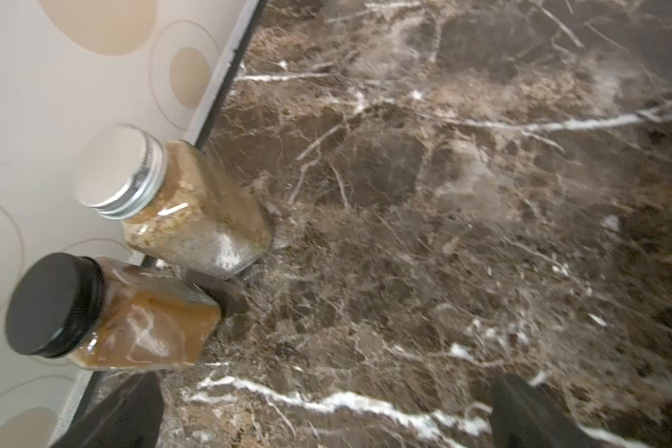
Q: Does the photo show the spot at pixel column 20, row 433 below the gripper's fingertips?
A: Yes.
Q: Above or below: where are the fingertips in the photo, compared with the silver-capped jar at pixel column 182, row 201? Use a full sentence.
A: In the photo, the fingertips are below the silver-capped jar at pixel column 182, row 201.
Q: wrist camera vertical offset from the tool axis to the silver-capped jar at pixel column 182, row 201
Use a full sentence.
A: According to the wrist camera, the silver-capped jar at pixel column 182, row 201 sits relative to the claw's center line at 0.6 cm up.
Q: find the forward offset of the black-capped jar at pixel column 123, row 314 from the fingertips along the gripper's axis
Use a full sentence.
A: Looking down the gripper's axis, the fingertips are behind the black-capped jar at pixel column 123, row 314 by 6.5 cm.
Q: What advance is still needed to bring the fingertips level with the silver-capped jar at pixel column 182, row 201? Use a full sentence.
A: Moving straight along its axis, the tool tip reaches the level of the silver-capped jar at pixel column 182, row 201 after 9.1 cm.
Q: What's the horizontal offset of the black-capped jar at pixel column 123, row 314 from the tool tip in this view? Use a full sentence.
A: The lateral shift required before the jaws line up with the black-capped jar at pixel column 123, row 314 is 9.9 cm left.
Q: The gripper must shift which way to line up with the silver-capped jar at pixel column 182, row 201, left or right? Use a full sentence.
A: Relative to the gripper, the silver-capped jar at pixel column 182, row 201 is on the left.
